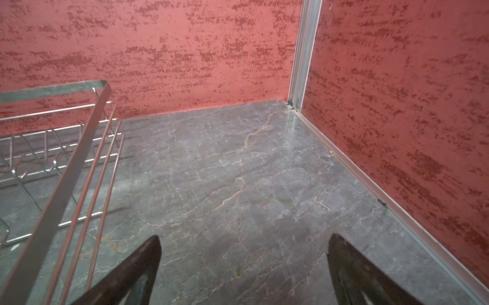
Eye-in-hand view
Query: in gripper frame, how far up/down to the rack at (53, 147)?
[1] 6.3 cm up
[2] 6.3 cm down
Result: 2
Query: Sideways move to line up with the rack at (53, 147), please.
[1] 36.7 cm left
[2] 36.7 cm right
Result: 1
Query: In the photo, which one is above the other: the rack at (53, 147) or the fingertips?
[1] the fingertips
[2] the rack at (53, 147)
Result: 2
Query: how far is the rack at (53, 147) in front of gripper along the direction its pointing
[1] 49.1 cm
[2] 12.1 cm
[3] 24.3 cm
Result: 3
